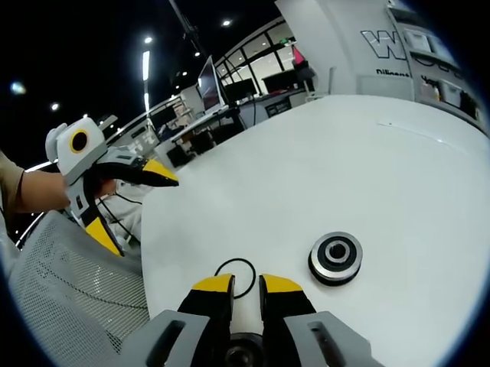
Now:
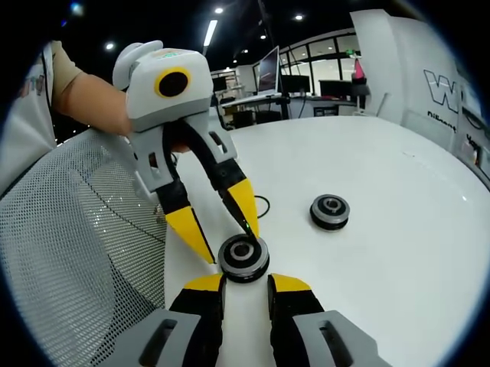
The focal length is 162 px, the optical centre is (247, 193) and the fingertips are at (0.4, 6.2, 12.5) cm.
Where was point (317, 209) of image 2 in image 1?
[320, 264]
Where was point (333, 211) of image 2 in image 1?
[340, 264]
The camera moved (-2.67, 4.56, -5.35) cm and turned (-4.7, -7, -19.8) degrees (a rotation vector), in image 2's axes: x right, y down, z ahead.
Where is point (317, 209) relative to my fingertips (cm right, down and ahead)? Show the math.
Same point in image 1: (320, 264)
Lens distortion: too large to triangulate
Depth by eye ≈ 15.1 cm
Right of the camera ≈ 7.0 cm
Down from the camera ≈ 1.5 cm
Offset = (right, down, depth) − fingertips = (7.0, 1.5, 15.1) − (0.4, 6.2, 12.5) = (6.6, -4.7, 2.6) cm
Would closing now pinch that exact spot? no
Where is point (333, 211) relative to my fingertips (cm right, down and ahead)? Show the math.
Same point in image 1: (340, 264)
Lens distortion: too large to triangulate
Depth by eye ≈ 14.4 cm
Right of the camera ≈ 8.6 cm
Down from the camera ≈ 1.7 cm
Offset = (right, down, depth) − fingertips = (8.6, 1.7, 14.4) − (0.4, 6.2, 12.5) = (8.2, -4.5, 1.9) cm
Would closing now pinch that exact spot? no
